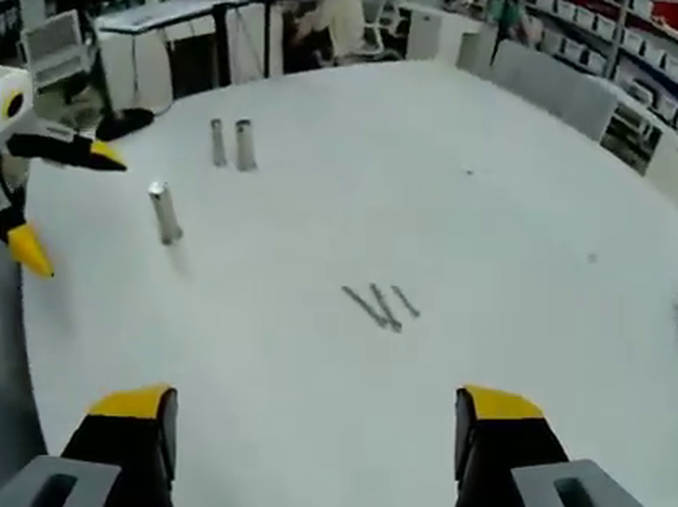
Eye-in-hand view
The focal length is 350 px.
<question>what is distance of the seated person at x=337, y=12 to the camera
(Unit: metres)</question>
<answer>Maybe 1.913 metres.</answer>
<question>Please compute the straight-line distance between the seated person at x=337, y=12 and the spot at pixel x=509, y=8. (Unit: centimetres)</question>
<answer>About 223.9 centimetres apart.</answer>
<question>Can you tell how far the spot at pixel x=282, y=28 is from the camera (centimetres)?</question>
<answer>Looks like 191.8 centimetres.</answer>
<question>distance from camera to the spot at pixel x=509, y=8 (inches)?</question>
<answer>It's roughly 104.6 inches from the lens.</answer>
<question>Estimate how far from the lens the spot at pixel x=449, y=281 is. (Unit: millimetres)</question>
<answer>Its depth is about 327 millimetres.</answer>
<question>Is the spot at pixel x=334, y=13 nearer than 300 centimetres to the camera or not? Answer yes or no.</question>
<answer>yes</answer>
